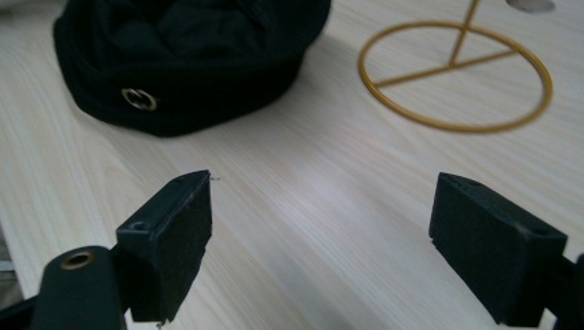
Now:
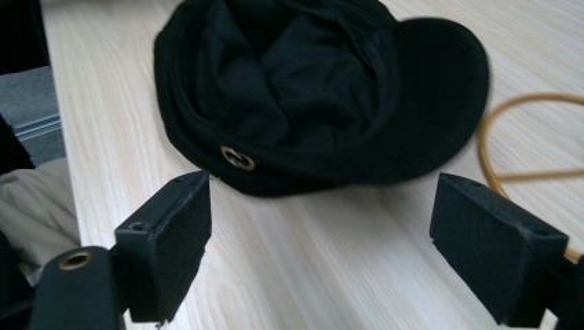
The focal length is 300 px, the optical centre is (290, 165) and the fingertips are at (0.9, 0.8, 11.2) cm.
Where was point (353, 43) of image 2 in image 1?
[240, 6]
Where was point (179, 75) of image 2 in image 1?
[77, 46]
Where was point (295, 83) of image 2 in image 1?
[189, 40]
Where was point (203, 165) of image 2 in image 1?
[113, 119]
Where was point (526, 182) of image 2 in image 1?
[399, 83]
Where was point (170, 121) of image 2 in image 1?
[75, 88]
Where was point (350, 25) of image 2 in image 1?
out of view
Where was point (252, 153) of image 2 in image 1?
[150, 85]
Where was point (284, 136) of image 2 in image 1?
[181, 69]
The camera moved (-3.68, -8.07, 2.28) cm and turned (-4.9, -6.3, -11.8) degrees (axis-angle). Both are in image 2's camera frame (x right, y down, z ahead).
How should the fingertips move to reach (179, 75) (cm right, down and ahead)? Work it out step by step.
Same point in image 1: (77, 46)
Lens distortion: small
With the camera's turn undone = (77, 46) rotated by (4.9, 6.3, 11.8) degrees = (145, -13)
Shift in y = -13 - 75 = -88 px
Pixels from centre = -13 - 165 = -178 px
Depth = (focal length * move down - pixels from centre * move ahead) / shift = (300 * (-8.07) - (-178) * 2.28) / (-88) = (-2421 - (-405.84)) / (-88) = -2015.16 / (-88) = 22.9 cm
Right of the camera = (x - centre x) * depth / focal length = (179 - 290) * 22.9 / 300 = -8.5 cm
Down from the camera = (y - centre y) * depth / focal length = (75 - 165) * 22.9 / 300 = -6.9 cm
From the fingertips = (right, down, depth) - fingertips = (-8.5, -6.9, 22.9) - (0.9, 0.8, 11.2) = (-9.4, -7.7, 11.7) cm
Between the fingers? no
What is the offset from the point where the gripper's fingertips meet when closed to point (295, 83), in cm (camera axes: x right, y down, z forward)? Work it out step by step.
Same point in image 1: (189, 40)
Lens distortion: small
With the camera's turn undone = (189, 40) rotated by (4.9, 6.3, 11.8) degrees = (251, -3)
Shift in y = -3 - 83 = -86 px
Pixels from centre = -3 - 165 = -168 px
Depth = (focal length * move down - pixels from centre * move ahead) / shift = (300 * (-8.07) - (-168) * 2.28) / (-86) = (-2421 - (-383.04)) / (-86) = -2037.96 / (-86) = 23.7 cm
Right of the camera = (x - centre x) * depth / focal length = (295 - 290) * 23.7 / 300 = 0.4 cm
Down from the camera = (y - centre y) * depth / focal length = (83 - 165) * 23.7 / 300 = -6.5 cm
From the fingertips = (right, down, depth) - fingertips = (0.4, -6.5, 23.7) - (0.9, 0.8, 11.2) = (-0.5, -7.3, 12.5) cm
Between the fingers? no
